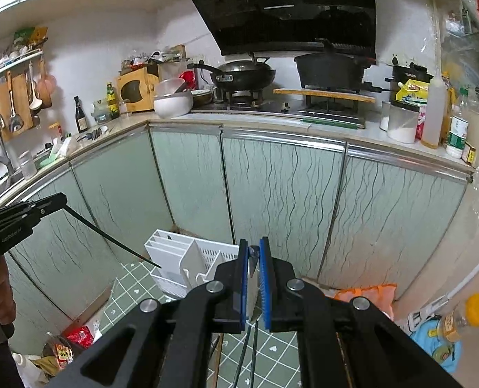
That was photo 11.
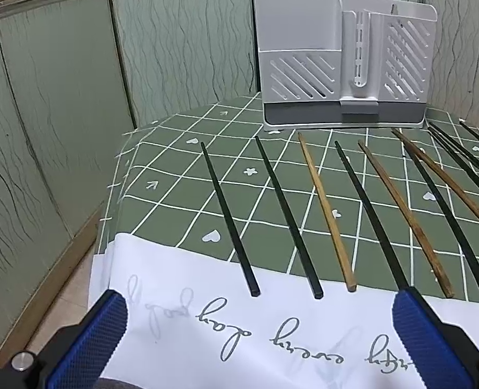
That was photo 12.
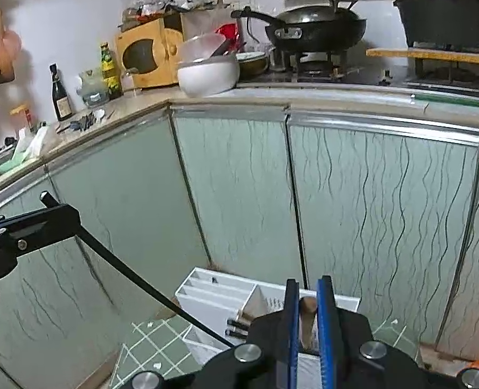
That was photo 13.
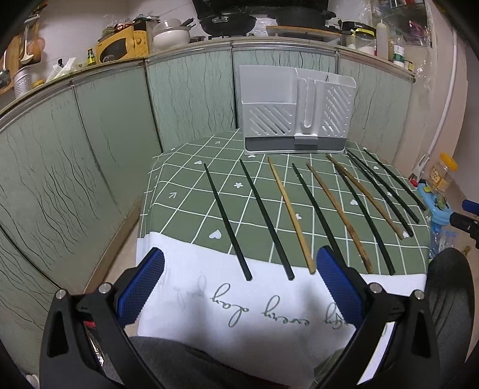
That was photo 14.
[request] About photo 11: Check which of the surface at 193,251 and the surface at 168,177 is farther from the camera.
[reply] It would be the surface at 168,177.
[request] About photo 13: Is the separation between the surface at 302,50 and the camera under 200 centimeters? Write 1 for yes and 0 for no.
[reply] 1
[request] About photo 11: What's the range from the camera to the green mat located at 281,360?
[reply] Around 34.7 centimeters.
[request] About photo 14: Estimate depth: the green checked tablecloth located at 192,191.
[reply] Roughly 29.6 centimeters from the viewpoint.
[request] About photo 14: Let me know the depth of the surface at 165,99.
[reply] Roughly 78.3 centimeters.
